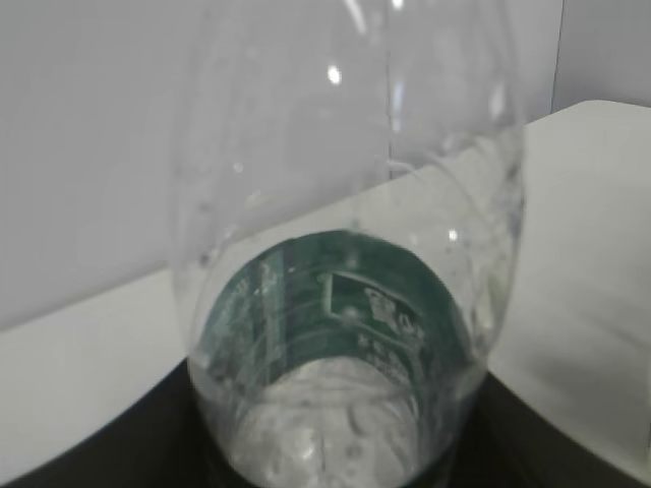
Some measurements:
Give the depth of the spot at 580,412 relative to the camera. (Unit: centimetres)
24.6 cm
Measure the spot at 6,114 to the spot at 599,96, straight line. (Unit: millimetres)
676 mm
